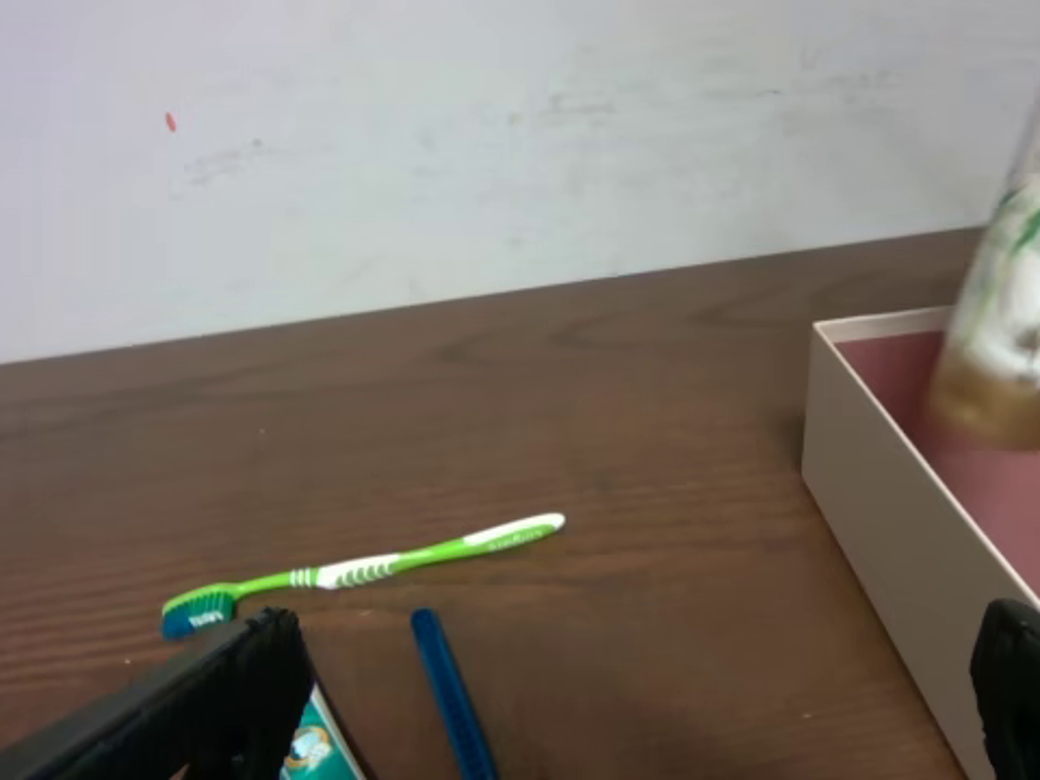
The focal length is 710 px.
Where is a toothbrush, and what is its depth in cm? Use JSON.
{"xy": [200, 607], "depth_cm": 31.4}
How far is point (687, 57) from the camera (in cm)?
54.1
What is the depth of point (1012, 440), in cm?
23.6
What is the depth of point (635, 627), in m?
0.301
